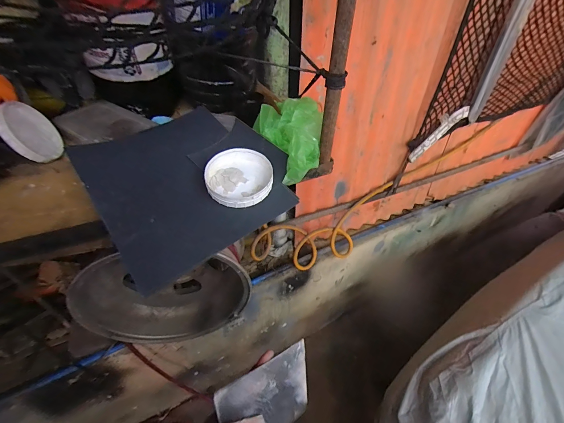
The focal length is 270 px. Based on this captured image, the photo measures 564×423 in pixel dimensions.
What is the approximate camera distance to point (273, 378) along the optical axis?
348 mm

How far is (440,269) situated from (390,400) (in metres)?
1.013

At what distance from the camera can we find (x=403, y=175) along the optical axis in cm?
106.1

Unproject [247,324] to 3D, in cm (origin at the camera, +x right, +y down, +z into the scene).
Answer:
(-14.3, 46.3, 112.3)

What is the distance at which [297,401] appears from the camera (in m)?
0.376

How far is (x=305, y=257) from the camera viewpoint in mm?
1025

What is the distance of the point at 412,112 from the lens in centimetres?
92.7

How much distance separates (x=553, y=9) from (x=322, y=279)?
122.6cm

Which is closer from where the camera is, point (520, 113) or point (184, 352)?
point (184, 352)

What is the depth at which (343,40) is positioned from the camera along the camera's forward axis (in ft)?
1.103

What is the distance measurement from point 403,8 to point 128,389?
1490mm

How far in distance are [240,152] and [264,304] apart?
796mm

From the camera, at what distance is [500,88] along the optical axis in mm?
1015

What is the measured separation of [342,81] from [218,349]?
3.749 ft

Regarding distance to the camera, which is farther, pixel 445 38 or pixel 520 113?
pixel 520 113

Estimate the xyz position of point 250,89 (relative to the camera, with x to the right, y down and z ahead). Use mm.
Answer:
(-72, -283, 634)

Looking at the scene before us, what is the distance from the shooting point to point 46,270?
2.725 feet

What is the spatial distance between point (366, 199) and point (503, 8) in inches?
27.24

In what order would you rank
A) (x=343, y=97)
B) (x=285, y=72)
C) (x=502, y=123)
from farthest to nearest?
1. (x=502, y=123)
2. (x=343, y=97)
3. (x=285, y=72)

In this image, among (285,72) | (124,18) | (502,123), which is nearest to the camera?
(124,18)

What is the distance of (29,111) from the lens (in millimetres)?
437

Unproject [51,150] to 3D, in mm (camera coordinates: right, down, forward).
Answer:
(-407, -107, 482)

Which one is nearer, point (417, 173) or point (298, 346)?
point (298, 346)
